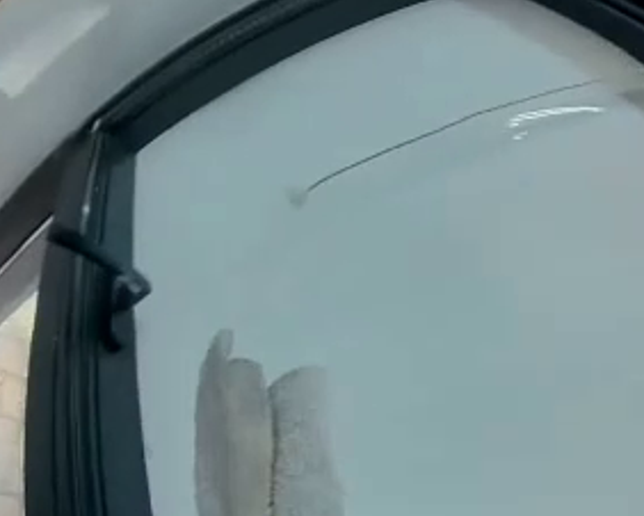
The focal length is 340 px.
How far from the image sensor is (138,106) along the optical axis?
0.560 meters

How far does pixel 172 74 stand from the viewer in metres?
0.556

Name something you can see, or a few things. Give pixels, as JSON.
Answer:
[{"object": "cloth", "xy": [272, 489]}]

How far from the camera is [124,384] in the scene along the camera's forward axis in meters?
0.286

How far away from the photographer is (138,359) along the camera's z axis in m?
0.313

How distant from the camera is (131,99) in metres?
0.562

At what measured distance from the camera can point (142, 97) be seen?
1.838ft

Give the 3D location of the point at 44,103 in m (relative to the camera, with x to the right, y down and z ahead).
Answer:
(-0.486, -0.321, 0.543)

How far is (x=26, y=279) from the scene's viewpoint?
69.8cm

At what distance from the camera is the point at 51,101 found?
0.545m
